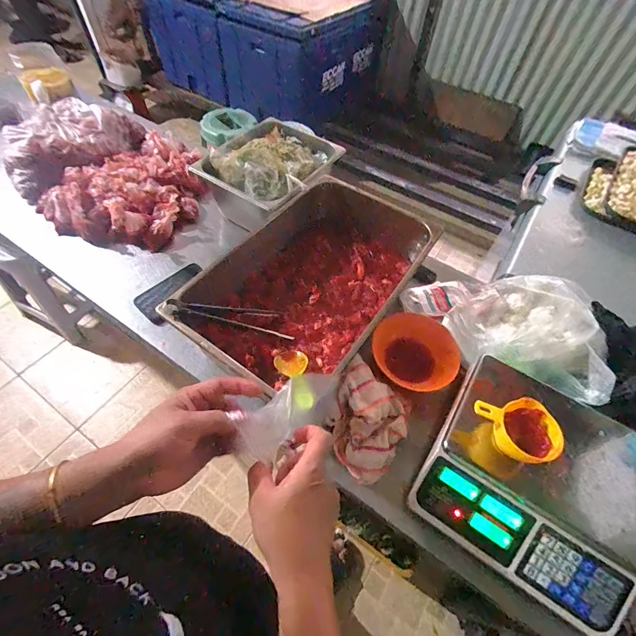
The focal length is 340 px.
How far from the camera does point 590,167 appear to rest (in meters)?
1.128

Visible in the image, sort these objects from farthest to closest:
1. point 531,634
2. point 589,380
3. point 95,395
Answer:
point 95,395, point 531,634, point 589,380

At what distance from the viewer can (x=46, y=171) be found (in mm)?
881

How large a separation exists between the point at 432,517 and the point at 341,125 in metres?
2.337

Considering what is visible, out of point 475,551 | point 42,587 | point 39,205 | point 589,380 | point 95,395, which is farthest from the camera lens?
point 95,395

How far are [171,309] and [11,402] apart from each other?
52.24 inches

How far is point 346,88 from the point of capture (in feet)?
6.673

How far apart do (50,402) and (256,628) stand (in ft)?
4.877

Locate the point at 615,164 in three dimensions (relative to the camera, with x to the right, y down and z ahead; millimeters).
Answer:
(951, -491, 1076)

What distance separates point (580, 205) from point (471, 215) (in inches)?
50.79

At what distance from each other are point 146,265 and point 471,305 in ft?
2.566

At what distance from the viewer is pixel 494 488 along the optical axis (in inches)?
20.60

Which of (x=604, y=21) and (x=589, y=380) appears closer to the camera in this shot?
(x=589, y=380)

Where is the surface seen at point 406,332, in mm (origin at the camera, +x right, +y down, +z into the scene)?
(192, 31, 728)

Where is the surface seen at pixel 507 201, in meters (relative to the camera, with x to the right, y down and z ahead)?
(1.228, -0.758, 2.183)

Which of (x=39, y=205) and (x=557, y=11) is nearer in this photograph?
(x=39, y=205)

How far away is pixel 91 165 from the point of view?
2.901 ft

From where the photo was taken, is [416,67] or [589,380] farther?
[416,67]

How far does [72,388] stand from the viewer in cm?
141.5

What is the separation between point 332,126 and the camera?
220.3 cm

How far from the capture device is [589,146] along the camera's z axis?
1.176 meters

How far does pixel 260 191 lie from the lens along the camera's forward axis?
777 mm

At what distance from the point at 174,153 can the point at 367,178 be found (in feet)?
4.773
